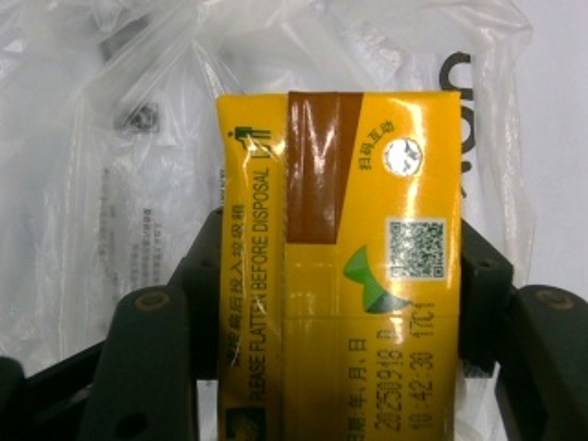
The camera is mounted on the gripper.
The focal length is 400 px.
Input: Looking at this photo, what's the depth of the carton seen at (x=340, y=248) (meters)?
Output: about 0.068 meters
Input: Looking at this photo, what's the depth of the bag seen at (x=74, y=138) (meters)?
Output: about 0.189 meters
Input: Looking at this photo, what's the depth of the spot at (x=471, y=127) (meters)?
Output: about 0.209 meters
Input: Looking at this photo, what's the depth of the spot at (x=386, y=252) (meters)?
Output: about 0.068 meters
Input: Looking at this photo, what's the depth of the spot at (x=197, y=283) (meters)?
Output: about 0.073 meters
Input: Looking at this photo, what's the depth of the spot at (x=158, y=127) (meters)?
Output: about 0.201 meters
